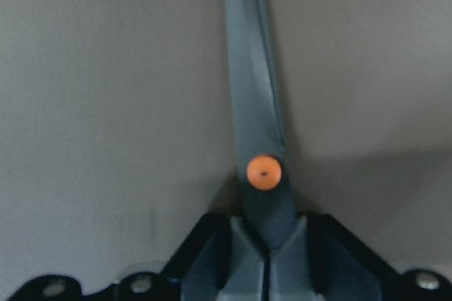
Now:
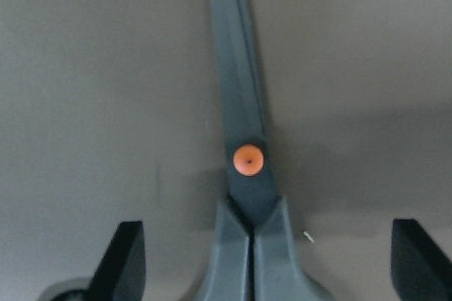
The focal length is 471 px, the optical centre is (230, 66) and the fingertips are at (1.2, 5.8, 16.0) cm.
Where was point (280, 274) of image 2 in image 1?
out of view
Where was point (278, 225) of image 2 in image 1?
[296, 250]
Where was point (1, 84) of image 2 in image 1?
out of view
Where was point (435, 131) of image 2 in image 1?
out of view
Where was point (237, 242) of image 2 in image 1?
[251, 268]
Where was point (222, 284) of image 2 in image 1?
out of view
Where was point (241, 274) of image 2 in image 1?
out of view
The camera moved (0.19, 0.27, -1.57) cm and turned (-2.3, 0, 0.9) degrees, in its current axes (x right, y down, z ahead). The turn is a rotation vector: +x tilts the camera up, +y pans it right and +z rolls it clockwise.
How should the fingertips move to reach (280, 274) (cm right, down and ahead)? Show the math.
Match in image 1: out of view, so can't triangulate
Depth by eye: about 15.9 cm
Right of the camera = (x - centre x) * depth / focal length = (280 - 230) * 15.9 / 471 = 1.7 cm
Down from the camera = (y - centre y) * depth / focal length = (274 - 66) * 15.9 / 471 = 7.0 cm
Offset = (right, down, depth) - fingertips = (1.7, 7.0, 15.9) - (1.2, 5.8, 16.0) = (0.5, 1.2, -0.1) cm
Would the fingertips close on that exact spot? maybe
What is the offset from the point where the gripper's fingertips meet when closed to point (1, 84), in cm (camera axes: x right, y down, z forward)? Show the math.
Match in image 1: out of view, so can't triangulate
Depth by eye: about 16.0 cm
Right of the camera = (x - centre x) * depth / focal length = (1 - 230) * 16.0 / 471 = -7.8 cm
Down from the camera = (y - centre y) * depth / focal length = (84 - 66) * 16.0 / 471 = 0.6 cm
Offset = (right, down, depth) - fingertips = (-7.8, 0.6, 16.0) - (1.2, 5.8, 16.0) = (-9.0, -5.2, 0.0) cm
Would the fingertips close on that exact spot? no
